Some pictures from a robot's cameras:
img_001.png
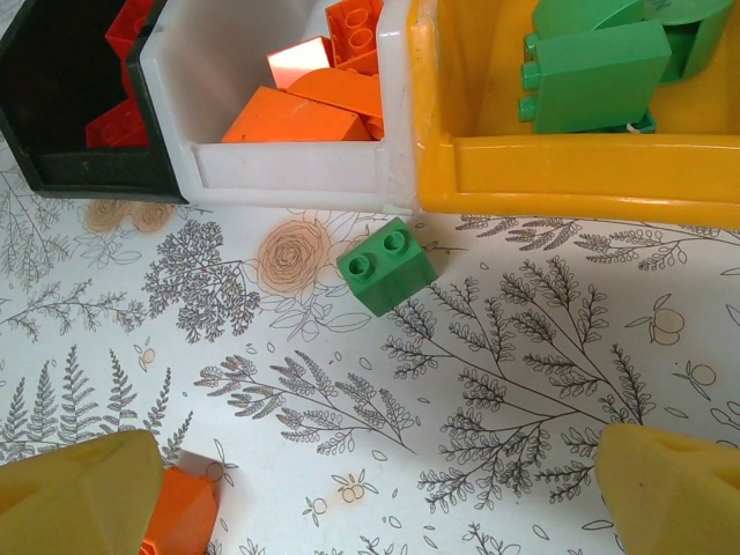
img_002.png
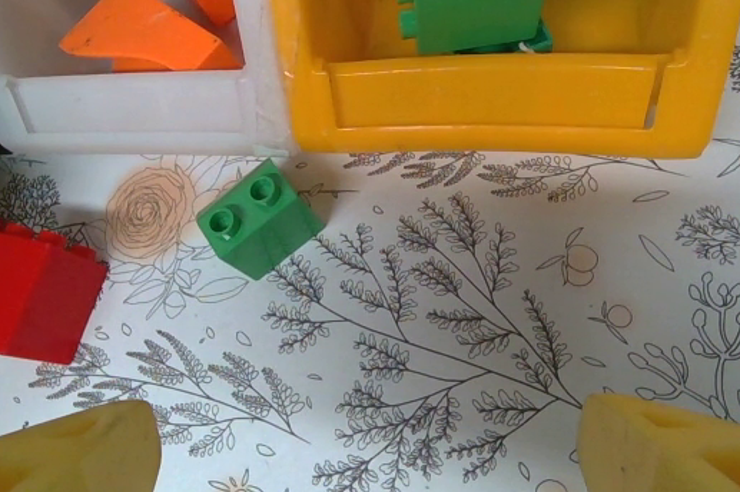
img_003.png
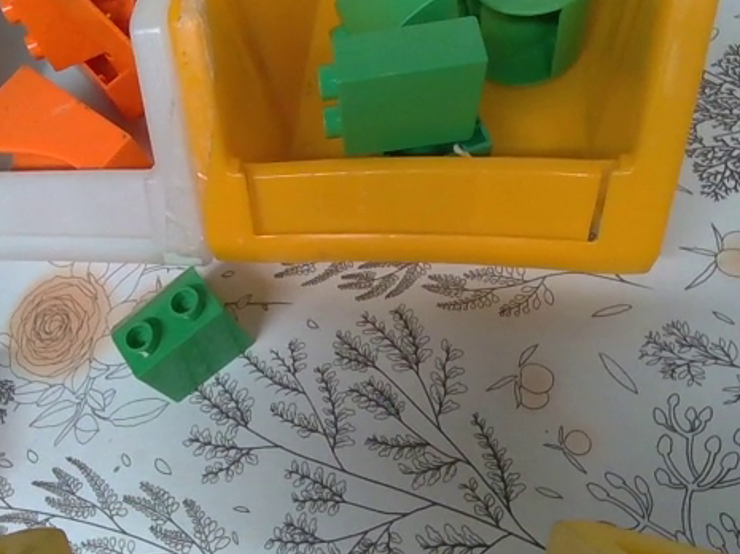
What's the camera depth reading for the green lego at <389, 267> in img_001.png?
17.2 cm

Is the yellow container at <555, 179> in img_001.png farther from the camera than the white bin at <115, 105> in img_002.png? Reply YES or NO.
NO

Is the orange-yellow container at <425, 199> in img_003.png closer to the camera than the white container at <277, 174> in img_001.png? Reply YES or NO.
YES

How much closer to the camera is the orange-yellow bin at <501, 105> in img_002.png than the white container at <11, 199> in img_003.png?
3.5 cm

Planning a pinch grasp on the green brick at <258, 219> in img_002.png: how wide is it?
3.2 cm

